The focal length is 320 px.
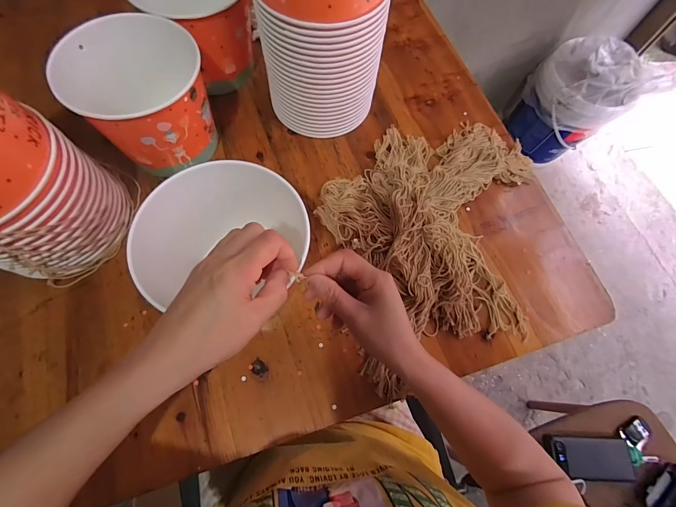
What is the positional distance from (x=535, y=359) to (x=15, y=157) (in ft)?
4.324

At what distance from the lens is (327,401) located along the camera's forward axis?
37.7cm

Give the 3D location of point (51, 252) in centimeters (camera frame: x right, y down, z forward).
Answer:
(-32.7, -0.1, 36.3)

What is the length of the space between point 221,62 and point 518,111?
118.2cm

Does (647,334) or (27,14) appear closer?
(27,14)

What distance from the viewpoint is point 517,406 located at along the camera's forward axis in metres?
1.018

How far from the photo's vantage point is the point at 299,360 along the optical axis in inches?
15.37

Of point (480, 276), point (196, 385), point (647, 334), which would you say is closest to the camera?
point (196, 385)

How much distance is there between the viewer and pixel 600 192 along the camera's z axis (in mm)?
1308

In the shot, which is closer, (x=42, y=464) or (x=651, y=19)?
(x=42, y=464)

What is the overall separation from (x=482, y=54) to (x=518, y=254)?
901mm

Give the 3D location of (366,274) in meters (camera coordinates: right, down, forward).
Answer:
(0.026, 0.019, 0.281)

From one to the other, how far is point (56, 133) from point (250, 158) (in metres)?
0.225

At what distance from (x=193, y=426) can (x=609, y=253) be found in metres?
1.468

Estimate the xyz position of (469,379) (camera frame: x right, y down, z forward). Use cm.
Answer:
(42.8, 41.1, 103.5)

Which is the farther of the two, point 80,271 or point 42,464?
point 80,271

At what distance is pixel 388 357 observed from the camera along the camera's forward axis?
11.04 inches

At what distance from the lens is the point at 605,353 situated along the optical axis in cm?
107.9

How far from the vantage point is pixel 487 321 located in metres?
0.415

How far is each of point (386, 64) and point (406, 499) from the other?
624 mm

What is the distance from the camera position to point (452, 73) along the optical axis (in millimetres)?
569

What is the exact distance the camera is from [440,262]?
1.327 ft

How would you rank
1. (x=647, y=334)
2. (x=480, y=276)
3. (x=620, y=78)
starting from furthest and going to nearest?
1. (x=647, y=334)
2. (x=620, y=78)
3. (x=480, y=276)
